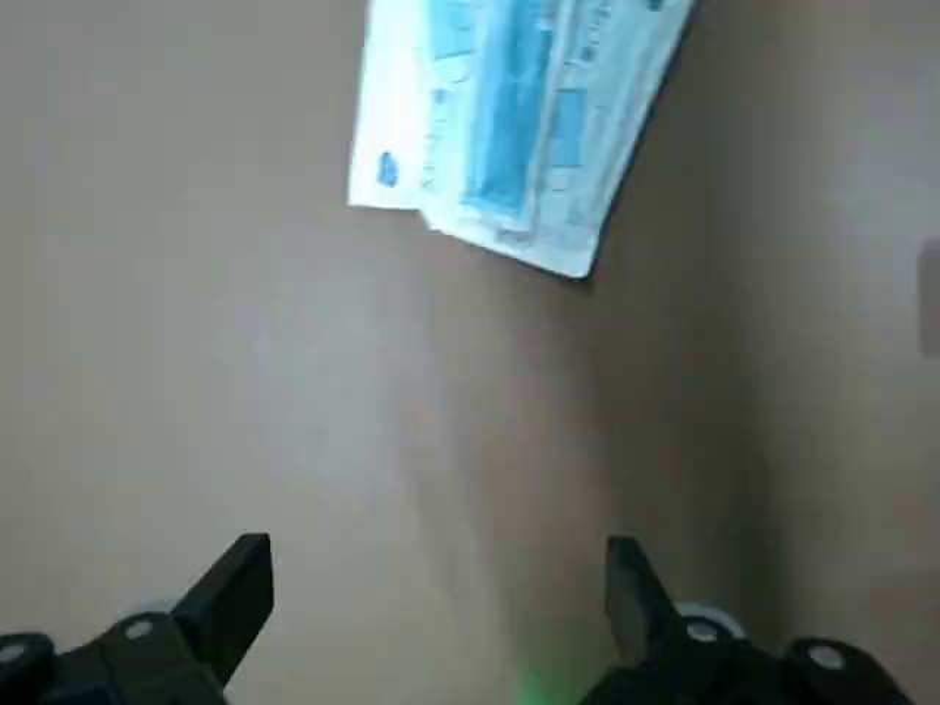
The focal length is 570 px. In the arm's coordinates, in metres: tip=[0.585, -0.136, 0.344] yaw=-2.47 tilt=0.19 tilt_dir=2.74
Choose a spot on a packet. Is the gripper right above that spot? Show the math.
Packet: at (507, 131)
Where the gripper would land: (432, 302)
Error right in the picture ≈ 0.061 m
Error up in the picture ≈ 0.136 m
Picture right, in the arm's axes = (cos(yaw), sin(yaw)) = (cos(-2.47), sin(-2.47)) = (-0.783, -0.622)
Picture up, in the arm's axes = (-sin(yaw), cos(yaw)) = (0.622, -0.783)
Move = error right × picture right + error up × picture up = 0.061 × (-0.783, -0.622) + 0.136 × (0.622, -0.783) = (0.037, -0.144) m
New position = tip + move = (0.585, -0.136) + (0.037, -0.144) = (0.622, -0.280) m
Distance to move = √(0.037² + (-0.144)²) = 0.149 m
Lined up (within 0.02 m)? 0.149 ≥ 0.02, so no
